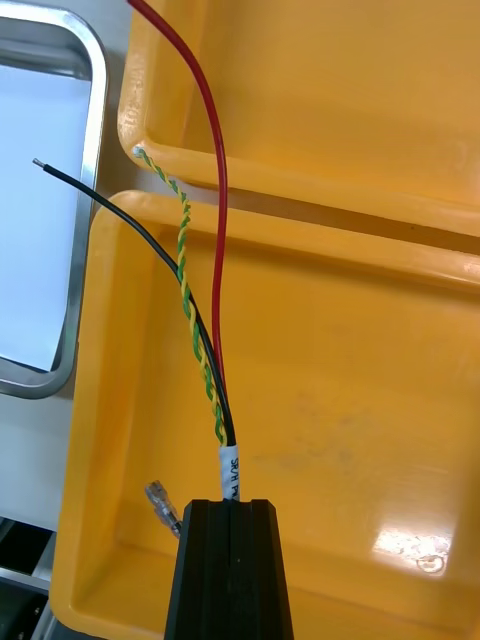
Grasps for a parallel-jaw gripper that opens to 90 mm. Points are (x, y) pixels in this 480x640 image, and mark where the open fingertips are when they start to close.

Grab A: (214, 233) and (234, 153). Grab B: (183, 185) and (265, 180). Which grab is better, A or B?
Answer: B

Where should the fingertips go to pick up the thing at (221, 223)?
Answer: [[199, 197], [249, 196]]

